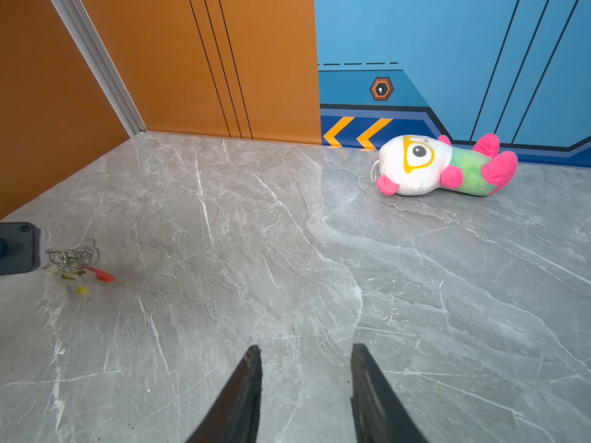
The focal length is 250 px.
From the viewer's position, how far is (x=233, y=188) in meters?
0.510

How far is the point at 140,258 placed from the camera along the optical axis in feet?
1.345

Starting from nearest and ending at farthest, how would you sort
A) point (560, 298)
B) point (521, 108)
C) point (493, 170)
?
point (560, 298)
point (493, 170)
point (521, 108)

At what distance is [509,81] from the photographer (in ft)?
1.350

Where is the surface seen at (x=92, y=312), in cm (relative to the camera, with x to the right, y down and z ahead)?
(-27.3, 11.4, 35.3)

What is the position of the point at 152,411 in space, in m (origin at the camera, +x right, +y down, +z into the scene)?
(-0.142, 0.178, 0.262)

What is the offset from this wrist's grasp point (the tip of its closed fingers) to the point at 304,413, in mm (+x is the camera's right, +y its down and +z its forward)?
(6, 123, 145)

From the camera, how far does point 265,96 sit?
600 mm

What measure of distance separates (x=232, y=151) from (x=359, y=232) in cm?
39.2

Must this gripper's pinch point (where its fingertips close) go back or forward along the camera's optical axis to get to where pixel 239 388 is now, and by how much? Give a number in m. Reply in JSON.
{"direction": "back", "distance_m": 0.023}

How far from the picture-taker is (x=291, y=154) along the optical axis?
574 mm

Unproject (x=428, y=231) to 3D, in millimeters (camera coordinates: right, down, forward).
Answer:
(201, 14, 366)

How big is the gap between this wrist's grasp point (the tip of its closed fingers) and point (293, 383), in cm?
19.5

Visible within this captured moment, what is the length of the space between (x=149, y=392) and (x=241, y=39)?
23.55 inches

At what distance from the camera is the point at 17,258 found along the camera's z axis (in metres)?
0.173

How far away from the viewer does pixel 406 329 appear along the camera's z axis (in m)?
0.278

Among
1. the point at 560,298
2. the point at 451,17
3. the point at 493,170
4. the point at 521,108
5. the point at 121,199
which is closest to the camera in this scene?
the point at 560,298

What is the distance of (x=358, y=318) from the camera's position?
0.295m

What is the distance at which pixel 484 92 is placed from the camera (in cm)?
43.3

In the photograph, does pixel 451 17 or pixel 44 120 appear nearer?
pixel 451 17

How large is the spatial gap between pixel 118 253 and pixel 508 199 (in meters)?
0.644

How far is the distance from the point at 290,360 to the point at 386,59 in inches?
19.78

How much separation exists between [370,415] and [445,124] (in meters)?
0.563

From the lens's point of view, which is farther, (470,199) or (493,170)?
(470,199)

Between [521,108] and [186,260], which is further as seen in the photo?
[521,108]

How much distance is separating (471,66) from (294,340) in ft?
1.678

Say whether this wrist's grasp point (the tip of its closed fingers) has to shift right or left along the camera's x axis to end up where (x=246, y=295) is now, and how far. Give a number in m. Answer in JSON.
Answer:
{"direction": "left", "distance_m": 0.067}
